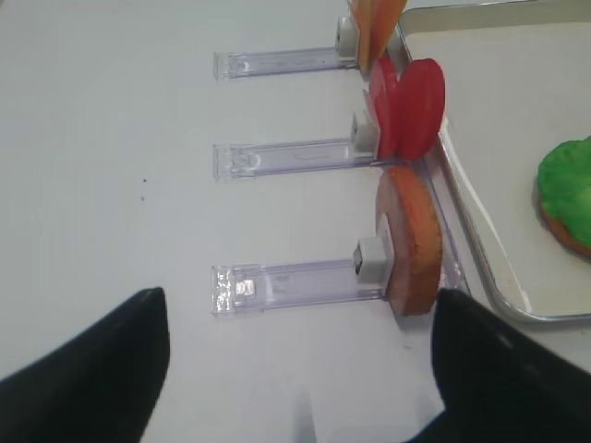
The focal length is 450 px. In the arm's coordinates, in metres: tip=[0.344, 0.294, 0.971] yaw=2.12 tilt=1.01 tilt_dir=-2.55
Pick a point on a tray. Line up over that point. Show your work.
Tray: pixel (513, 59)
Going straight down, the gripper lands at: (318, 432)
Error right in the image ≈ 0.203 m
Error up in the image ≈ 0.318 m
Image right, in the arm's axes = (cos(yaw), sin(yaw)) = (cos(2.12), sin(2.12)) = (-0.522, 0.853)
Image up, in the arm's axes = (-sin(yaw), cos(yaw)) = (-0.853, -0.522)
Move = error right · image right + error up · image up = 0.203 · (-0.522, 0.853) + 0.318 · (-0.853, -0.522) = (-0.377, 0.007) m
Goal = tip + move = (0.344, 0.294) + (-0.377, 0.007) = (-0.033, 0.301) m
Distance to move = √((-0.377)² + 0.007²) = 0.377 m
Lined up before moving (within 0.02 m)? 0.377 ≥ 0.02, so no
